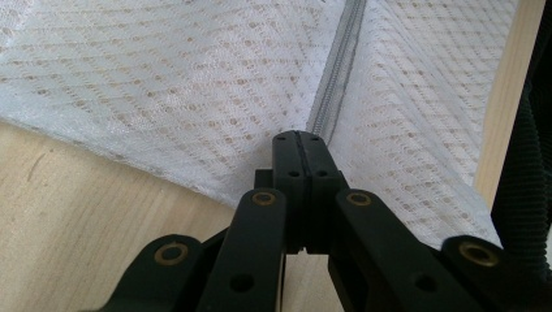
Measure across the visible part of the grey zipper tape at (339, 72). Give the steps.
Actual size ≈ 1.0 cm
Opposite edges: (326, 66), (349, 72)
Size in pixels = √((349 − 326)² + (72 − 66)²) = 24 px
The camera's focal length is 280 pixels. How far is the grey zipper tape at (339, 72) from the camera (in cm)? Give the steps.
Depth = focal length × actual size ÷ size in pixels = 280 × 1.0 ÷ 24 = 11.7 cm
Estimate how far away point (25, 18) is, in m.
0.10
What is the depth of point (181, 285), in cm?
4.9
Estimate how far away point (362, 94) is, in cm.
12.1
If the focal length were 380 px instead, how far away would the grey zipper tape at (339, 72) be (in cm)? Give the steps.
Depth = focal length × actual size ÷ size in pixels = 380 × 1.0 ÷ 24 = 15.8 cm
